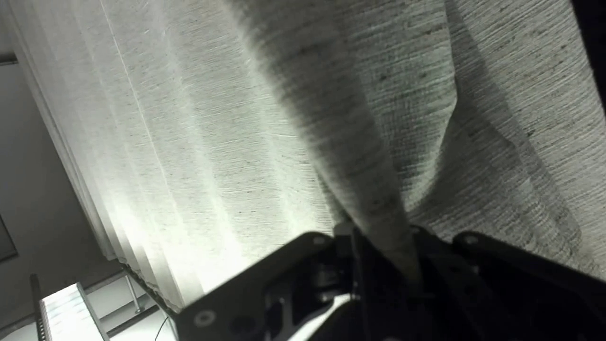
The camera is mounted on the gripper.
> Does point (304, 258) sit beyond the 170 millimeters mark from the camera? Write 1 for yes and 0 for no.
0
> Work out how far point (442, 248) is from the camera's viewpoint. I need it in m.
0.117 meters.
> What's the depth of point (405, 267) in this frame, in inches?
4.5 inches.
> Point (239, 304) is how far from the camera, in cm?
9.1 centimeters.
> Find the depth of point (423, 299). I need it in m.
0.096 meters.
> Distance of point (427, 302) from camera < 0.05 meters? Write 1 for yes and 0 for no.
0
